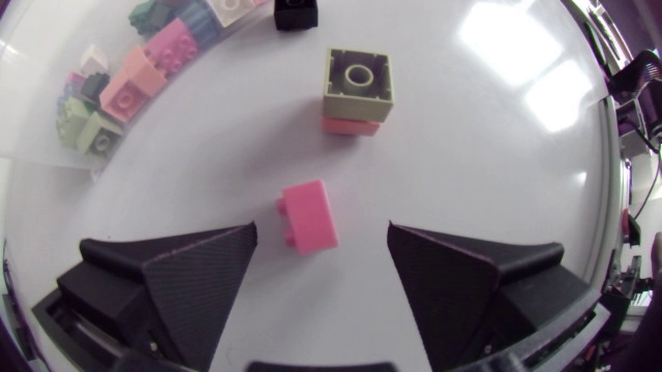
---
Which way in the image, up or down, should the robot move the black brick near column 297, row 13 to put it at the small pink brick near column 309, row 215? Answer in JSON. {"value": "down"}
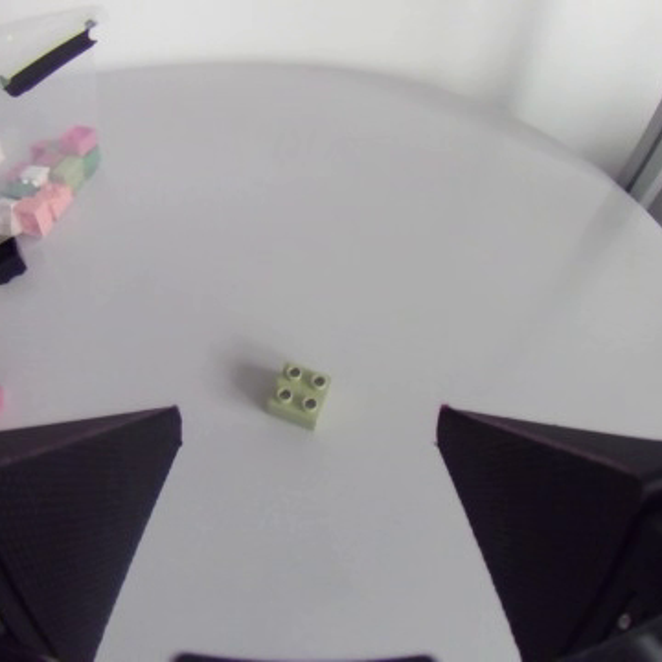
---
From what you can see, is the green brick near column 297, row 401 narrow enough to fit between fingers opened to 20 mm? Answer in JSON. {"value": false}
